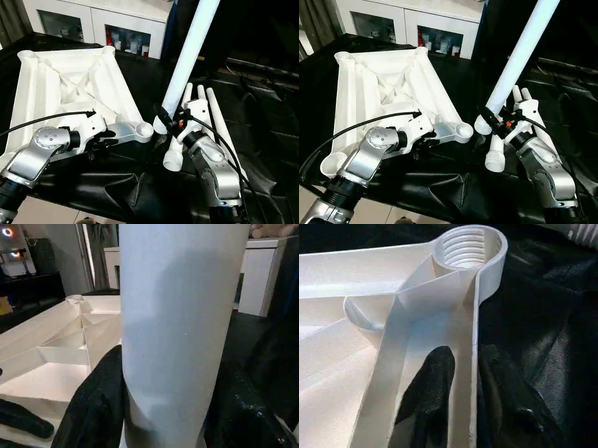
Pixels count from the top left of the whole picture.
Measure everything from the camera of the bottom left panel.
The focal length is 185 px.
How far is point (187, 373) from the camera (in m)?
0.06
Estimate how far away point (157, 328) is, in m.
0.06
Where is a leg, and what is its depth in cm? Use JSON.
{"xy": [177, 317], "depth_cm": 5.5}
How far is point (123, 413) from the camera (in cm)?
8.0
